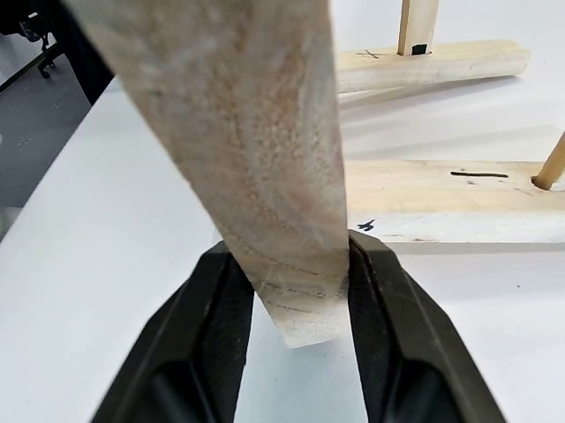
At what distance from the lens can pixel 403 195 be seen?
13.2cm

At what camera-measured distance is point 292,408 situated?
0.332 feet

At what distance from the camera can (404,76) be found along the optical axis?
0.238 metres

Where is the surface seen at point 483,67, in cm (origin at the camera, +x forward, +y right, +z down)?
(24.4, 17.4, -14.4)

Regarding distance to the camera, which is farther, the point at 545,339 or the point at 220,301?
the point at 545,339

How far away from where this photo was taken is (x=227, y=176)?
0.180 feet

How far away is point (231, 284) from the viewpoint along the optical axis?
0.066 m

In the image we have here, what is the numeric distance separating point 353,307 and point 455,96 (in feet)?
0.833

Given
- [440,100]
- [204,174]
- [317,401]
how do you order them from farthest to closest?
[440,100] > [317,401] > [204,174]

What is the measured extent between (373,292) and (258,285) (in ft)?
0.102

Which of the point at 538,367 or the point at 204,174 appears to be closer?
the point at 204,174

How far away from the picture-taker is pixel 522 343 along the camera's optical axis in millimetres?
114

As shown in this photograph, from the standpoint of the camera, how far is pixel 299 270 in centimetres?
7.3

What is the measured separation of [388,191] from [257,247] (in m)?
0.092

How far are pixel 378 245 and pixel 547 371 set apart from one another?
98 millimetres

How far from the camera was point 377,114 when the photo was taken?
0.240 m

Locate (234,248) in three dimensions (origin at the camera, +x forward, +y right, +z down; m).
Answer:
(0.065, -0.014, 0.006)

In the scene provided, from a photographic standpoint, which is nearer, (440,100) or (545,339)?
(545,339)

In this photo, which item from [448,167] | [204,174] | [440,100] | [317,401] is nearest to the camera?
[204,174]

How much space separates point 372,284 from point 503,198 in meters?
0.111

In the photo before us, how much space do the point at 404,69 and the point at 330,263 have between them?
23.4cm

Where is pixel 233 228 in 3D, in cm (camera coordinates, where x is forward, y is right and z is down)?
(6.2, -1.4, 0.1)

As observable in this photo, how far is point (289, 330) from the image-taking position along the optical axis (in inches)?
3.92
